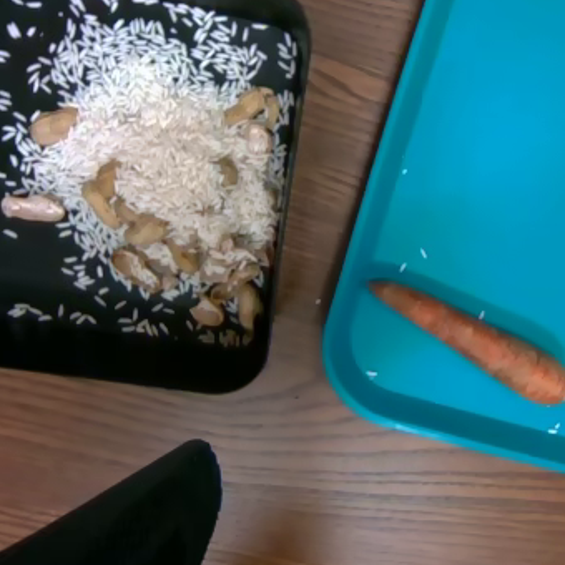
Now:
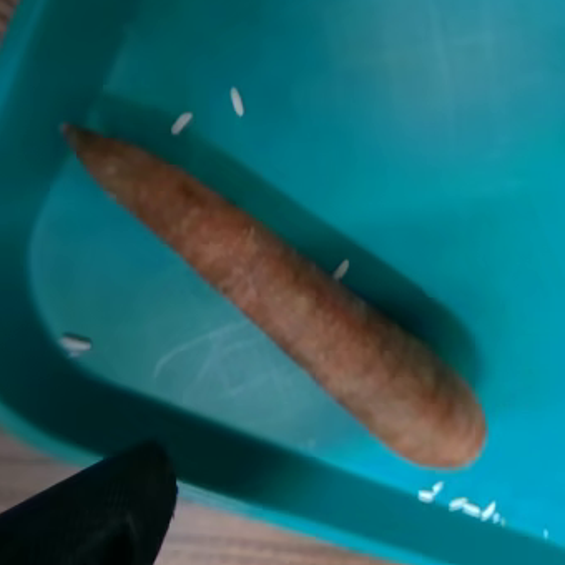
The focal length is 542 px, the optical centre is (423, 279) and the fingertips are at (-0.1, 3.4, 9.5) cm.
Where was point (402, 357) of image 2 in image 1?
[519, 348]
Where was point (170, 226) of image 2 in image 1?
[409, 311]
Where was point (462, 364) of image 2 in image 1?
[552, 350]
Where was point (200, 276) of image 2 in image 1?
[424, 329]
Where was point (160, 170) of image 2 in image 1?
[401, 289]
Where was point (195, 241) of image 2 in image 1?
[420, 315]
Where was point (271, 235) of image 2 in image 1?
[449, 305]
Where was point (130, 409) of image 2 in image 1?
[397, 399]
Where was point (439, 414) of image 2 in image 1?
[542, 372]
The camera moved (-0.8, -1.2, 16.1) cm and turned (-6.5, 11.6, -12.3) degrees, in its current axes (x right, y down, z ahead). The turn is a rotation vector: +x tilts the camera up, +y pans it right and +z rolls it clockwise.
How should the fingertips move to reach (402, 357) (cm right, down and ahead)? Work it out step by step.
In image 1: (519, 348)
Lens distortion: small
With the camera's turn undone = (519, 348) rotated by (6.5, -11.6, 12.3) degrees = (399, 293)
Disparity in y = 293 - 357 = -64 px
Pixels from centre = 293 - 279 = 14 px
Depth = (focal length * move down - pixels from centre * move ahead) / disparity = (542 * (-1.2) - 14 * 16.1) / (-64) = (-650.4 - 225.4) / (-64) = -875.8 / (-64) = 13.7 cm
Right of the camera = (x - centre x) * depth / focal length = (402 - 423) * 13.7 / 542 = -0.5 cm
Down from the camera = (y - centre y) * depth / focal length = (357 - 279) * 13.7 / 542 = 2.0 cm
Offset = (right, down, depth) - fingertips = (-0.5, 2.0, 13.7) - (-0.1, 3.4, 9.5) = (-0.4, -1.4, 4.2) cm
Would the fingertips close on that exact spot? no
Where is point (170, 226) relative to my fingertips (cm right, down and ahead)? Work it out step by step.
In image 1: (409, 311)
Lens distortion: small
With the camera's turn undone = (409, 311) rotated by (6.5, -11.6, 12.3) degrees = (298, 234)
Disparity in x = 298 - 170 = 128 px
Pixels from centre = 298 - 423 = -125 px
Depth = (focal length * move right - pixels from centre * move ahead) / disparity = (542 * (-0.8) - (-125) * 16.1) / 128 = (-433.6 - (-2012.5)) / 128 = 1578.9 / 128 = 12.3 cm
Right of the camera = (x - centre x) * depth / focal length = (170 - 423) * 12.3 / 542 = -5.7 cm
Down from the camera = (y - centre y) * depth / focal length = (226 - 279) * 12.3 / 542 = -1.2 cm
Offset = (right, down, depth) - fingertips = (-5.7, -1.2, 12.3) - (-0.1, 3.4, 9.5) = (-5.6, -4.6, 2.8) cm
Would the fingertips close on that exact spot? no
